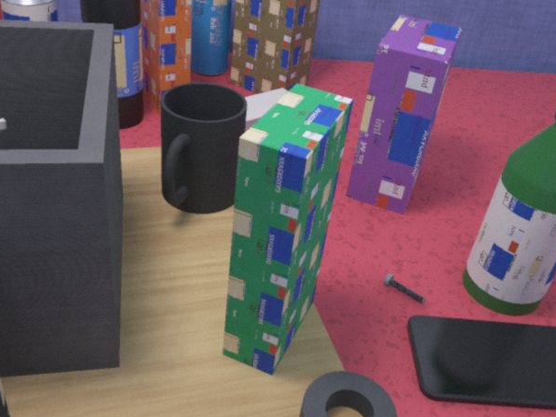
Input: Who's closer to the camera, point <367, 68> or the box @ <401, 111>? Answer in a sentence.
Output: The box @ <401, 111> is closest.
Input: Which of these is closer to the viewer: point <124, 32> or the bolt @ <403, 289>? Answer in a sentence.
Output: The nearer one is the bolt @ <403, 289>.
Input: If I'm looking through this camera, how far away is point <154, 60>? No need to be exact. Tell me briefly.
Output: Close to 682 mm.
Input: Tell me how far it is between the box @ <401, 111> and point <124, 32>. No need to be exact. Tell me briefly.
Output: ~292 mm
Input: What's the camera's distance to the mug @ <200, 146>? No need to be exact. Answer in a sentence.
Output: It's 523 mm away.
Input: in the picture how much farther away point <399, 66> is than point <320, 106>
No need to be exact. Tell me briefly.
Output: 155 mm more distance.
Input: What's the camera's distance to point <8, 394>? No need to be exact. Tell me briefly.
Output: Roughly 395 mm.
